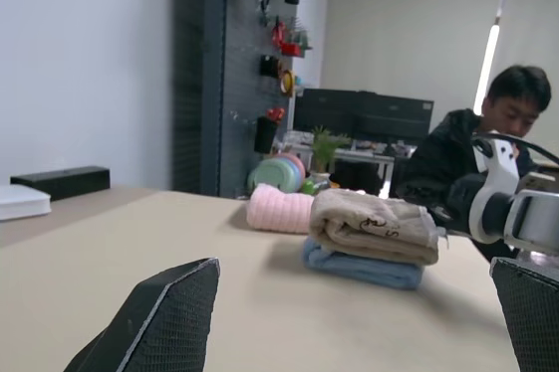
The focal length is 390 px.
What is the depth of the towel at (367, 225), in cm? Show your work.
True size ≈ 14.4 cm
Edge pixels: (311, 215), (438, 238)
Size in pixels = sqrt((438 - 311)^2 + (238 - 215)^2) = 129 px
Depth = focal length * true size / size in pixels = 390 * 14.4 / 129 = 43.5 cm
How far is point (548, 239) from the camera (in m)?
0.358
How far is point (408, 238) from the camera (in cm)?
43.8
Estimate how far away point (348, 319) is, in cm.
36.1
